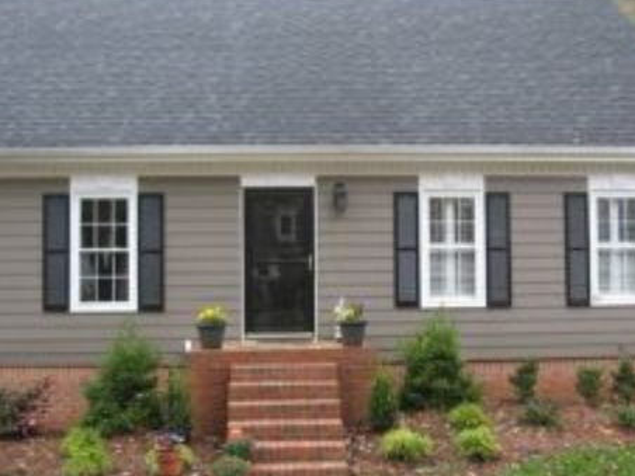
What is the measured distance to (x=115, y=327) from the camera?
548 inches

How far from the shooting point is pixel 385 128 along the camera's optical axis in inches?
564

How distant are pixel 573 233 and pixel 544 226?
41cm

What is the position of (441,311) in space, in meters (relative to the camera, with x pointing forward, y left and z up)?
(14.08, -1.62, -0.95)

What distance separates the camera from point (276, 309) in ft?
47.0

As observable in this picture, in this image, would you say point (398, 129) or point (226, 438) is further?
point (398, 129)

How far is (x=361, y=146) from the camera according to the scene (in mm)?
13813

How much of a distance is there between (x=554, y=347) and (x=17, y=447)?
6.90m

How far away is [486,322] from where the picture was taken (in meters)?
14.2

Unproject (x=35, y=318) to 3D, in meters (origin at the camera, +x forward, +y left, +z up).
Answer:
(13.92, 3.63, -1.03)

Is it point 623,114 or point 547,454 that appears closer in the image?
point 547,454

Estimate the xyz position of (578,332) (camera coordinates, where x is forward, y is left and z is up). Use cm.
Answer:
(1431, -345, -125)

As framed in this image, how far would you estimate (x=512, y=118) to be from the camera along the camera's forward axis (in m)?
14.7

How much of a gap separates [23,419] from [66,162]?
10.8 feet

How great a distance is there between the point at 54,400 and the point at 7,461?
6.46ft

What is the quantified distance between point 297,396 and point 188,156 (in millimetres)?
3568

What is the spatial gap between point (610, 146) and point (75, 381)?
759 centimetres

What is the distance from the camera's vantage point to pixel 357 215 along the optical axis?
14.1 meters

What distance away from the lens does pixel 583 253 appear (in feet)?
47.1

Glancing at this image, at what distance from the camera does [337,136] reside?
46.4 feet
